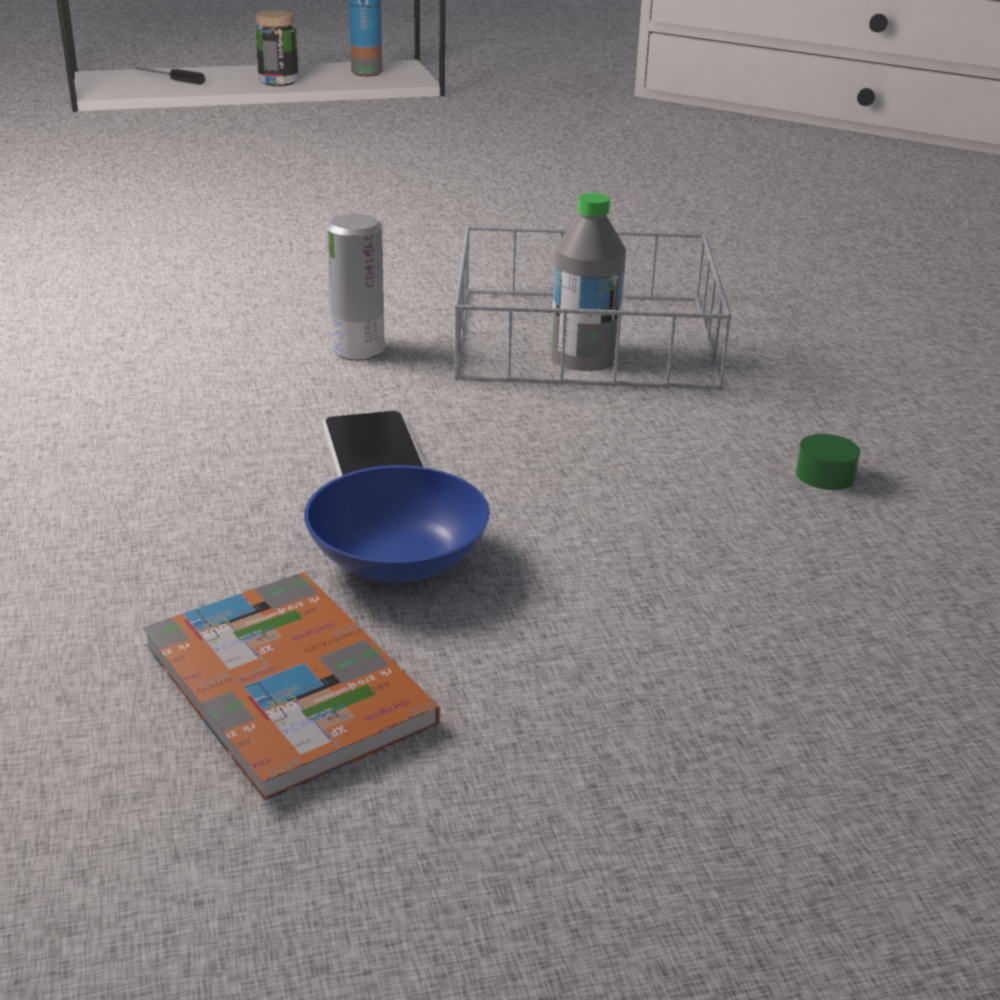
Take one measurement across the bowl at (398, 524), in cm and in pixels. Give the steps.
Actual size ≈ 13.4 cm
Endpoints: (305, 524), (486, 524)
Apparent size = 486 - 305 = 181 px
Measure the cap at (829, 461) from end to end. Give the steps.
Actual size ≈ 4.9 cm
Endpoints: (798, 457), (857, 466)
Apparent size = √((857 - 798)² + (466 - 457)²) = 60 px
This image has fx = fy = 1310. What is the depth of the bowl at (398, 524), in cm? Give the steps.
Distance from the camera = focal length · actual size / apparent size = 1310 · 13.4 / 181 = 97.0 cm
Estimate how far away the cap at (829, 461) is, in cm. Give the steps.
Distance from the camera = focal length · actual size / apparent size = 1310 · 4.9 / 60 = 107.0 cm
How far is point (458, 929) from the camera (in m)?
0.688
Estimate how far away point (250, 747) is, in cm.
78.2
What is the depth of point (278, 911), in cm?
69.6
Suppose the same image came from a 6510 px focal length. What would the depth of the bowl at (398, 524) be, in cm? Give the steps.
Distance from the camera = focal length · actual size / apparent size = 6510 · 13.4 / 181 = 482.0 cm
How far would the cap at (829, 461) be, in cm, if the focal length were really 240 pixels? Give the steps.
Distance from the camera = focal length · actual size / apparent size = 240 · 4.9 / 60 = 19.6 cm
